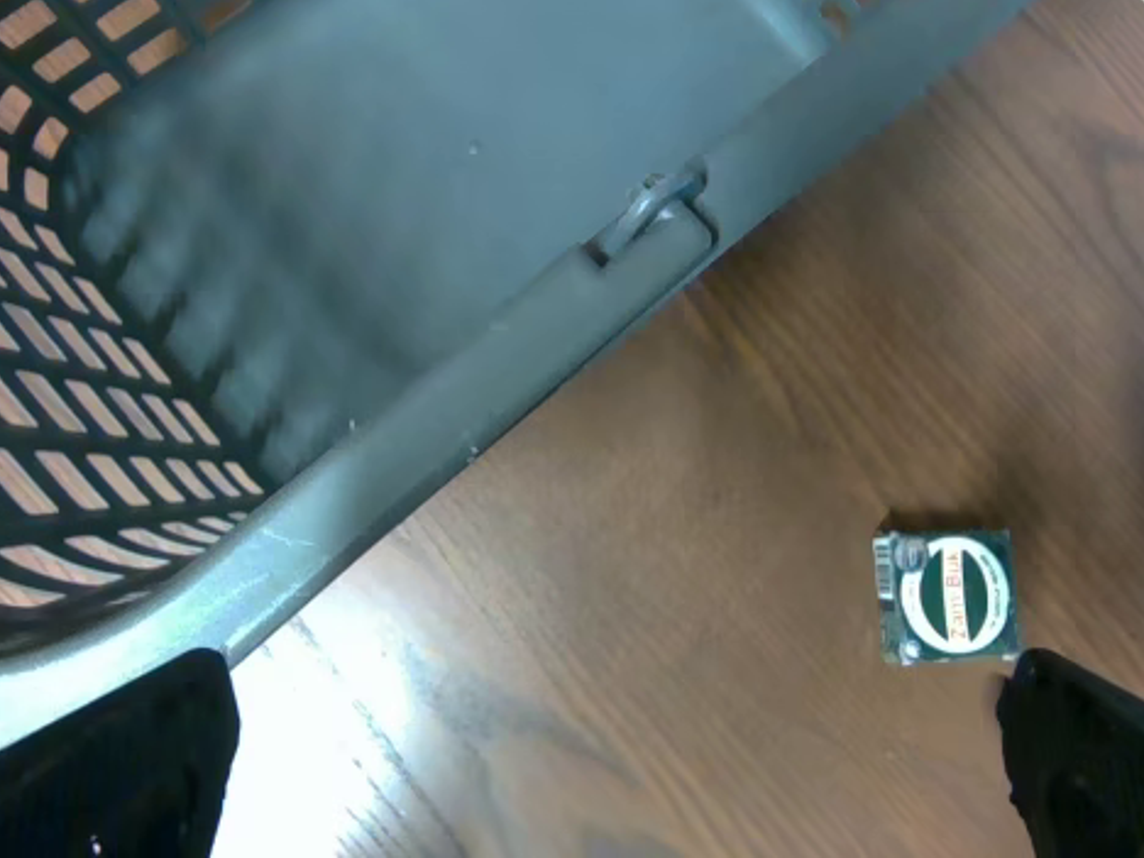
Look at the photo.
Query: Hey, can you tell me if the green packet is wider than 4.9 cm? Reply YES or NO.
Result: YES
Query: what's the camera-frame offset from the green packet at (944,573) to the grey basket at (255,221) (left/right, up/down, forward/back)? Report lengths in cm. No need to be exact.
Result: 34 cm left, 17 cm up and 1 cm forward
